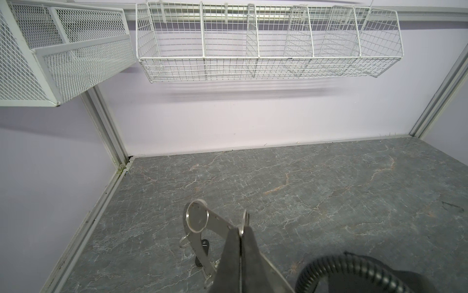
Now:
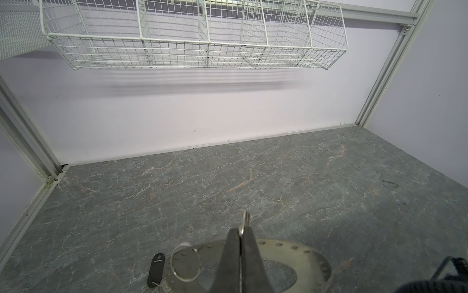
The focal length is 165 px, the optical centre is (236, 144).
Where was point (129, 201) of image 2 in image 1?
[179, 191]
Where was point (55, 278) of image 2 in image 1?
[129, 244]
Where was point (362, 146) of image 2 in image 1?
[416, 160]
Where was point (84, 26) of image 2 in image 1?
[157, 47]
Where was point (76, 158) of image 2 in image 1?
[139, 151]
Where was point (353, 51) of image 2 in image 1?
[410, 55]
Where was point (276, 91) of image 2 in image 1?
[317, 98]
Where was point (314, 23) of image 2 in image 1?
[363, 29]
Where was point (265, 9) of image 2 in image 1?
[312, 20]
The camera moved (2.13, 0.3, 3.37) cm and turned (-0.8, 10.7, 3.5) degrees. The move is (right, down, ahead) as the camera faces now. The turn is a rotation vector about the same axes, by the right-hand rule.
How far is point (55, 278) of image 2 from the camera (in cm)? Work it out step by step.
Same point in image 1: (129, 244)
Lens distortion: small, but non-square pixels can throw off triangulation
Depth by eye ≈ 26.8 cm
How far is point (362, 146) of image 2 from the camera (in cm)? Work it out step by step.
Same point in image 1: (416, 160)
Lens distortion: small
Without the rotation = (416, 160) rotated by (0.8, -10.7, -3.5) degrees = (360, 147)
Parallax in x = 360 − 362 = -2 px, too small to triangulate
Depth by eye ≈ 63.2 cm
